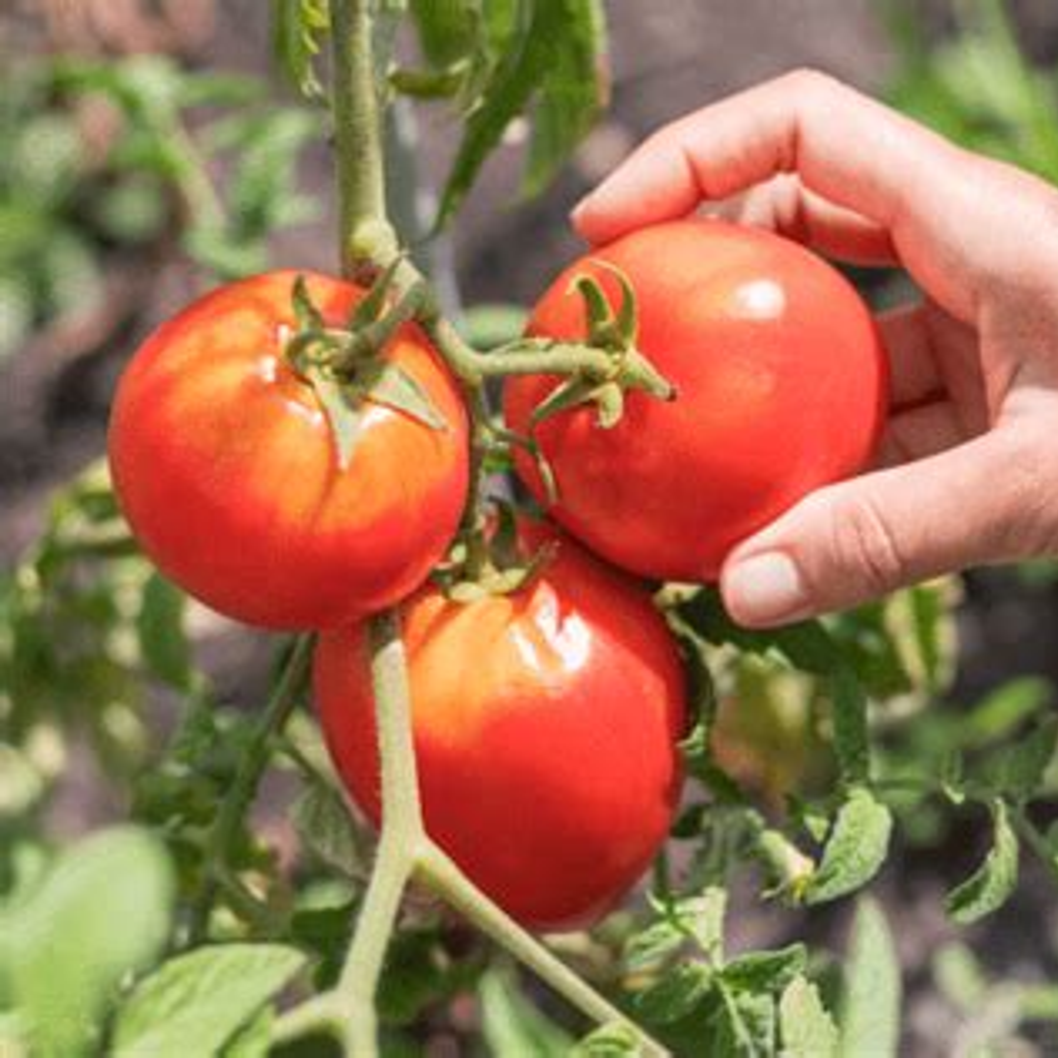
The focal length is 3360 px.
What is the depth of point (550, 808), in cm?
65.2
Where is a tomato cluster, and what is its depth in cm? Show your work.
Location: (400, 490)
Edges: (172, 577), (868, 457)
Size in pixels = √((868 - 172)² + (577 - 457)²) = 706 px
True size ≈ 13.7 cm
Distance = focal length × true size / size in pixels = 3360 × 13.7 / 706 = 65.2 cm
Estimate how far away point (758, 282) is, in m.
0.665
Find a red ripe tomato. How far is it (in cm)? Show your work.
Location: (530, 734)
Edges: (410, 600), (647, 865)
Size in pixels = √((647 - 410)² + (865 - 600)²) = 356 px
True size ≈ 6.9 cm
Distance = focal length × true size / size in pixels = 3360 × 6.9 / 356 = 65.1 cm
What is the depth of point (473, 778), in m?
0.645
